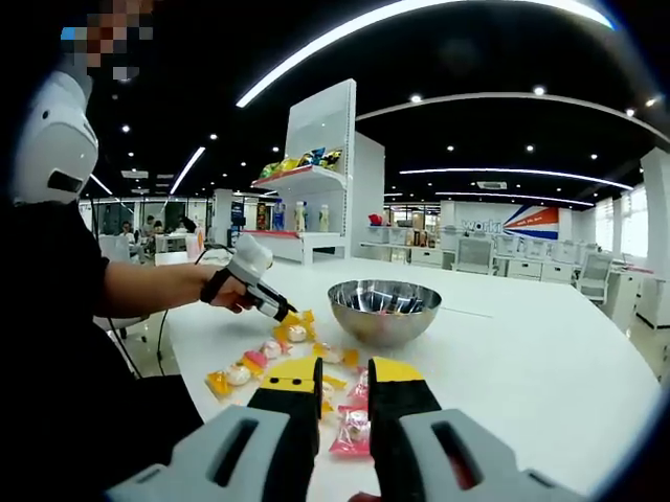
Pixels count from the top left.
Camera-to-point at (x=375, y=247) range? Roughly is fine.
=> Approx. 3.10 metres
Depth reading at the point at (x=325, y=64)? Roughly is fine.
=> Approx. 1.92 metres
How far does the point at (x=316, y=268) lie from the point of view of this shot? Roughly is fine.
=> Approx. 1.06 metres
